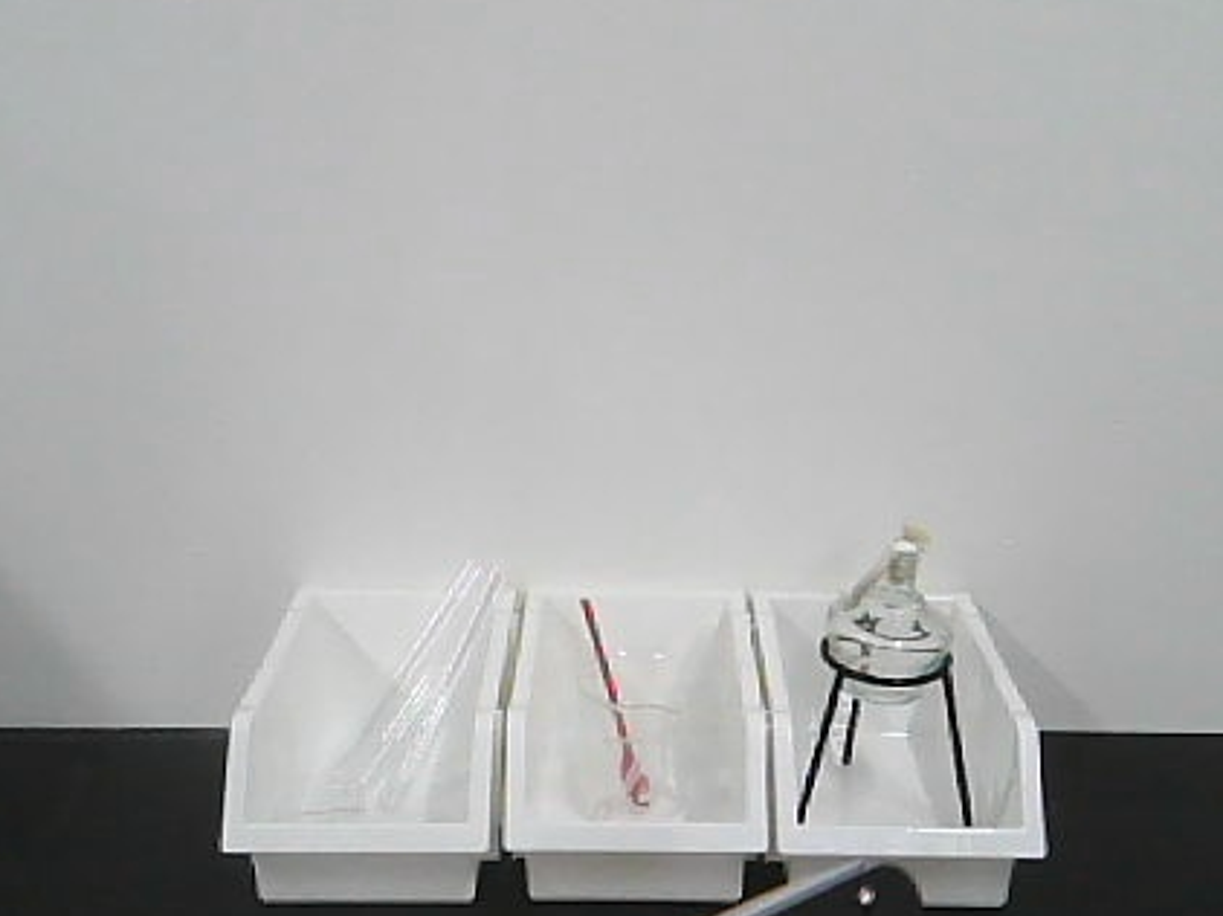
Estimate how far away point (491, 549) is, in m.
1.000
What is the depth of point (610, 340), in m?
0.938
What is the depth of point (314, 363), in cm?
93.8
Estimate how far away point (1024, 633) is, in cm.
101.7
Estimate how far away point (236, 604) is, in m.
1.012
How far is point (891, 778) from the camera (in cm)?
99.2
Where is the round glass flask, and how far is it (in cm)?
(882, 630), 89.8 cm
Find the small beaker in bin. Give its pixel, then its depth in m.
(604, 789), 0.969 m
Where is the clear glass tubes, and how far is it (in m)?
(427, 697), 1.003 m
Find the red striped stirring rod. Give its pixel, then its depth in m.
(639, 784), 0.960 m
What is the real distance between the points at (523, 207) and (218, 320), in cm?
21.4
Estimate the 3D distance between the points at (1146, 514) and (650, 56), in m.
0.455
